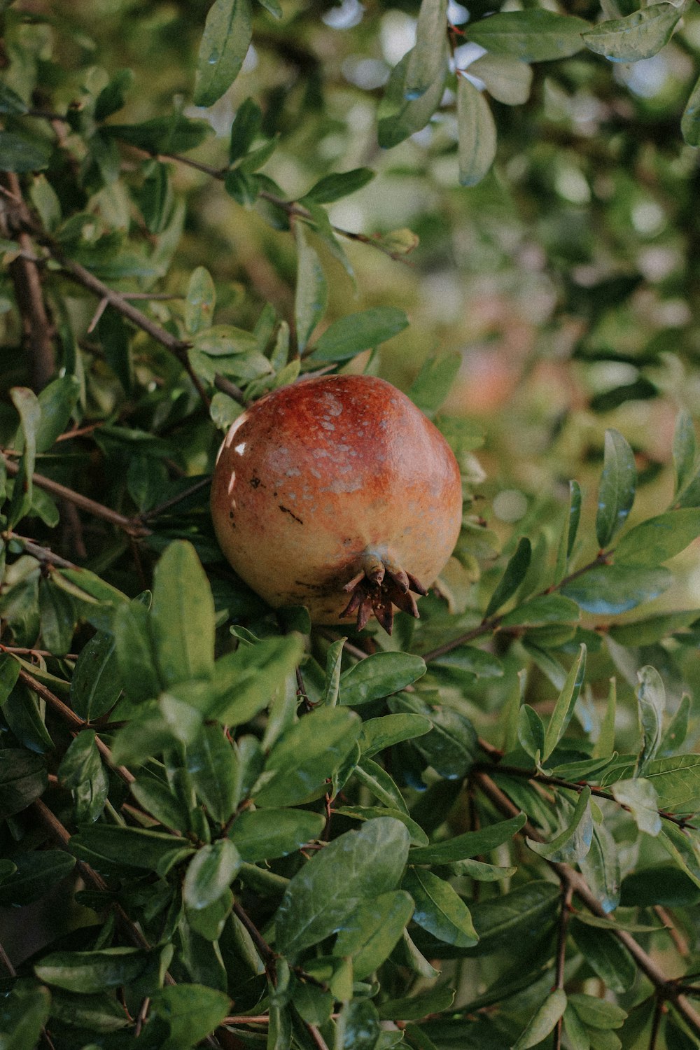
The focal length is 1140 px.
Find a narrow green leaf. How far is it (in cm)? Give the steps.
Location: (340, 897)
Edges: (277, 941), (403, 825)
Size in pixels = sqrt((403 - 277)^2 + (941 - 825)^2) = 171 px
Actual size ≈ 4.8 cm
Depth = focal length * actual size / size in pixels = 1140 * 4.8 / 171 = 32.0 cm
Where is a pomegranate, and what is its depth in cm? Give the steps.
Location: (337, 498)
Edges: (234, 424), (437, 571)
Size in pixels = sqrt((437 - 234)^2 + (571 - 424)^2) = 251 px
Actual size ≈ 8.3 cm
Depth = focal length * actual size / size in pixels = 1140 * 8.3 / 251 = 37.7 cm
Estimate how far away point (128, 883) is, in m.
0.35
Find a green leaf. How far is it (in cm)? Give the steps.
Location: (183, 615)
Edges: (178, 540), (186, 680)
Size in pixels = sqrt((186 - 178)^2 + (680 - 540)^2) = 140 px
Actual size ≈ 3.6 cm
Depth = focal length * actual size / size in pixels = 1140 * 3.6 / 140 = 29.3 cm
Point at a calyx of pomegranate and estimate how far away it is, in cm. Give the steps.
Location: (381, 591)
Edges: (344, 609), (421, 583)
Size in pixels = sqrt((421 - 344)^2 + (609 - 583)^2) = 81 px
Actual size ≈ 2.7 cm
Depth = focal length * actual size / size in pixels = 1140 * 2.7 / 81 = 38.0 cm
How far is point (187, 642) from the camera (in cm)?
29.3
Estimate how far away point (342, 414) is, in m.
0.38
